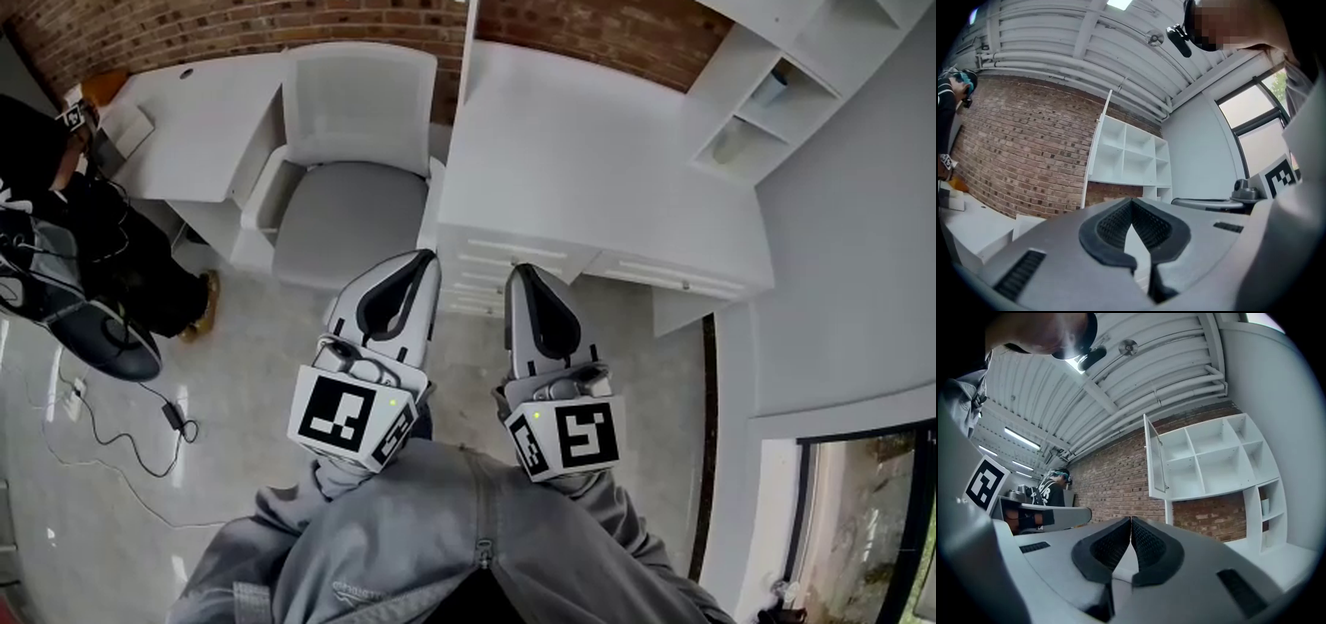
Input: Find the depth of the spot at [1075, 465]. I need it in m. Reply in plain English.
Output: I'd estimate 2.54 metres.
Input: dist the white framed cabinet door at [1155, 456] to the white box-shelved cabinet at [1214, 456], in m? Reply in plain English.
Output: My estimate is 0.54 metres.
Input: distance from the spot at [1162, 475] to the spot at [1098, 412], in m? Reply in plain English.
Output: It's about 1.80 metres.
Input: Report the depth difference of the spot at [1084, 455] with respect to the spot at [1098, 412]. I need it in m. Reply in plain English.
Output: That's about 0.83 metres.
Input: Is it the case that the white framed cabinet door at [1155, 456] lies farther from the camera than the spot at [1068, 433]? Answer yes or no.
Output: no
